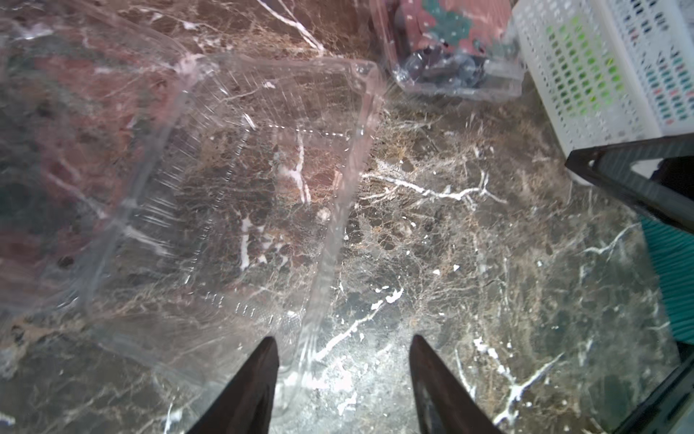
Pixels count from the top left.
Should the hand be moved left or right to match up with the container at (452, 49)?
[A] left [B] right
B
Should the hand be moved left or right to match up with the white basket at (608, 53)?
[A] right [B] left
A
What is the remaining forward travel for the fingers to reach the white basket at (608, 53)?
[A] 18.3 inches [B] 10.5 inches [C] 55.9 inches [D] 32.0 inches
B
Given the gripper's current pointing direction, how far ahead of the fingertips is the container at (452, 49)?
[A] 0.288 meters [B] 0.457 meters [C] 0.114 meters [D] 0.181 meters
D
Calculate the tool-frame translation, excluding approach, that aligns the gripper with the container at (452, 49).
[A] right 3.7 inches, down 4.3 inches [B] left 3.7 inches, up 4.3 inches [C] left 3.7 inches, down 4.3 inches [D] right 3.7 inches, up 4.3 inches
D
